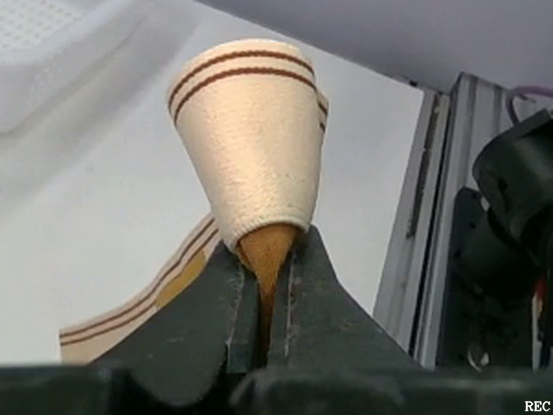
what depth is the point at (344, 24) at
78.7 cm

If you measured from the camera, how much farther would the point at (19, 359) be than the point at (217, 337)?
34.3 cm

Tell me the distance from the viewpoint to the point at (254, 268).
11.3 cm

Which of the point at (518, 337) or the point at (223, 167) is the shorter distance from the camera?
the point at (223, 167)

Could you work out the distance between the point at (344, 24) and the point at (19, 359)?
51.2 cm

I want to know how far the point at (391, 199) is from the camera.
61.4 cm

